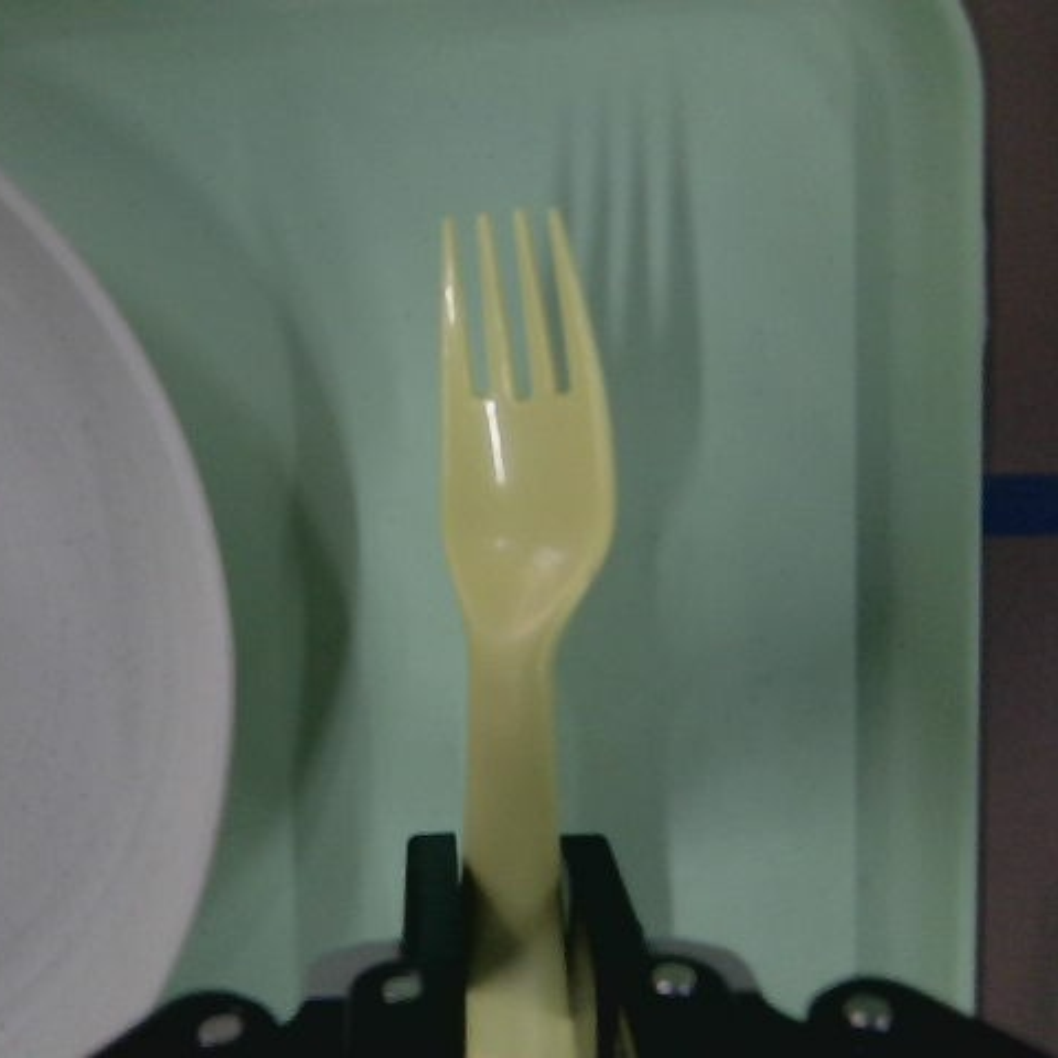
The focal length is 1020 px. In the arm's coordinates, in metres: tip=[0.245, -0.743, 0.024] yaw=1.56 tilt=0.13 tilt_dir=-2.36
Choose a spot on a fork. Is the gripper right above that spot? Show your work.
Fork: pixel (527, 441)
Spot straight below the gripper: (508, 900)
Error right in the picture ≈ 0.005 m
Error up in the picture ≈ 0.072 m
Picture right, in the arm's axes = (cos(yaw), sin(yaw)) = (cos(1.56), sin(1.56)) = (0.011, 1.000)
Picture up, in the arm's axes = (-sin(yaw), cos(yaw)) = (-1.000, 0.011)
Move = error right × picture right + error up × picture up = 0.005 × (0.011, 1.000) + 0.072 × (-1.000, 0.011) = (-0.072, 0.006) m
Goal = tip + move = (0.245, -0.743) + (-0.072, 0.006) = (0.173, -0.737) m
Distance to move = √((-0.072)² + 0.006²) = 0.072 m
Lined up (within 0.02 m)? 0.072 ≥ 0.02, so no
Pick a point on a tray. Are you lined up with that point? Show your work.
Tray: pixel (759, 164)
Spot straight below the gripper: (508, 900)
Error right in the picture ≈ 0.043 m
Error up in the picture ≈ 0.116 m
Picture right, in the arm's axes = (cos(yaw), sin(yaw)) = (cos(1.56), sin(1.56)) = (0.011, 1.000)
Picture up, in the arm's axes = (-sin(yaw), cos(yaw)) = (-1.000, 0.011)
Move = error right × picture right + error up × picture up = 0.043 × (0.011, 1.000) + 0.116 × (-1.000, 0.011) = (-0.116, 0.044) m
Goal = tip + move = (0.245, -0.743) + (-0.116, 0.044) = (0.129, -0.699) m
Distance to move = √((-0.116)² + 0.044²) = 0.124 m
Lined up (within 0.02 m)? 0.124 ≥ 0.02, so no
